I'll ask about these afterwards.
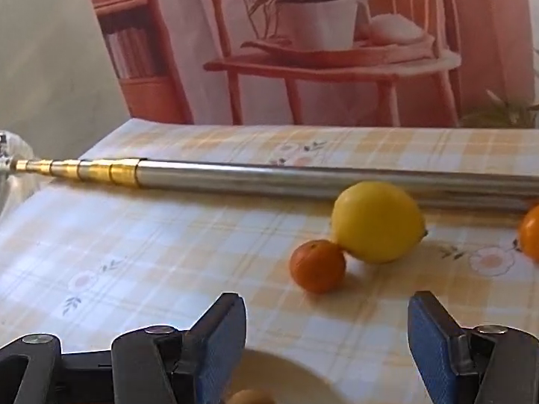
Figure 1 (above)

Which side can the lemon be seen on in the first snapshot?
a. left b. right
b. right
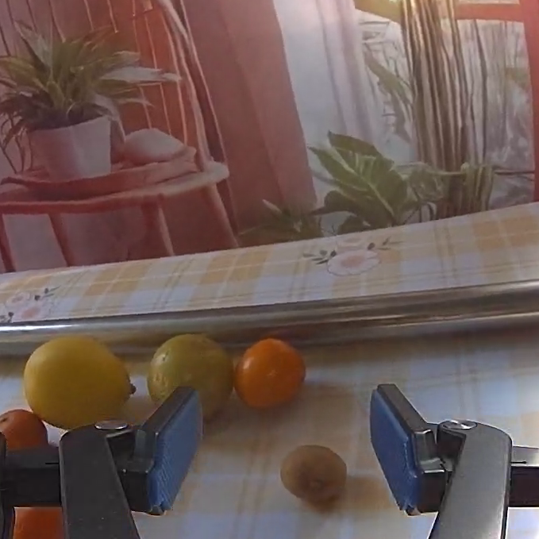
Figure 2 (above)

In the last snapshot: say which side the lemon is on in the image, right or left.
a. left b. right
a. left
